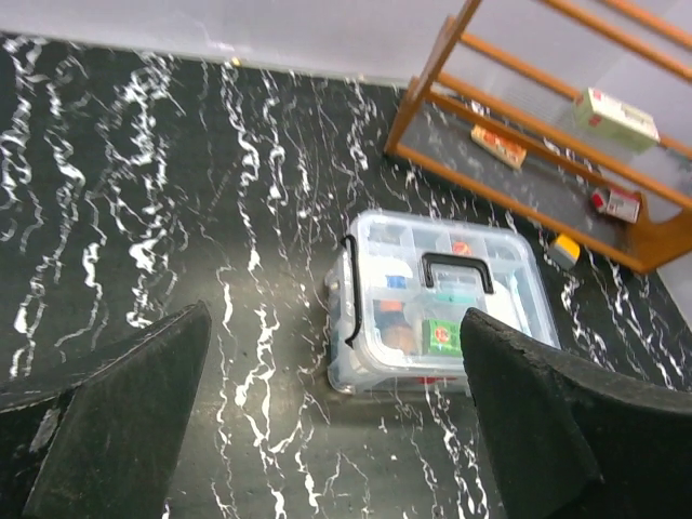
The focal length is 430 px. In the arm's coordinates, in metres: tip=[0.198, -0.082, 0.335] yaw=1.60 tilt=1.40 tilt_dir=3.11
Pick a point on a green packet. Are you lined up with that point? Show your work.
Green packet: pixel (440, 334)
Where the gripper would land if lowered straight down: (232, 435)
Error right in the image ~ 0.166 m
Error up in the image ~ 0.079 m
Image right, in the arm's axes = (cos(yaw), sin(yaw)) = (cos(1.60), sin(1.60)) = (-0.029, 1.000)
Image up, in the arm's axes = (-sin(yaw), cos(yaw)) = (-1.000, -0.029)
Move = error right * image right + error up * image up = 0.166 * (-0.029, 1.000) + 0.079 * (-1.000, -0.029) = (-0.084, 0.164) m
New position = tip + move = (0.198, -0.082) + (-0.084, 0.164) = (0.114, 0.082) m
Length of the move = sqrt((-0.084)**2 + 0.164**2) = 0.184 m
Lined up (within 0.02 m)? 0.184 >= 0.02, so no
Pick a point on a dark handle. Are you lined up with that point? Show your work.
Dark handle: pixel (430, 258)
Where the gripper would land if lowered straight down: (232, 435)
Error right in the image ~ 0.163 m
Error up in the image ~ 0.158 m
Image right, in the arm's axes = (cos(yaw), sin(yaw)) = (cos(1.60), sin(1.60)) = (-0.029, 1.000)
Image up, in the arm's axes = (-sin(yaw), cos(yaw)) = (-1.000, -0.029)
Move = error right * image right + error up * image up = 0.163 * (-0.029, 1.000) + 0.158 * (-1.000, -0.029) = (-0.163, 0.158) m
New position = tip + move = (0.198, -0.082) + (-0.163, 0.158) = (0.035, 0.076) m
Length of the move = sqrt((-0.163)**2 + 0.158**2) = 0.227 m
Lined up (within 0.02 m)? 0.227 >= 0.02, so no
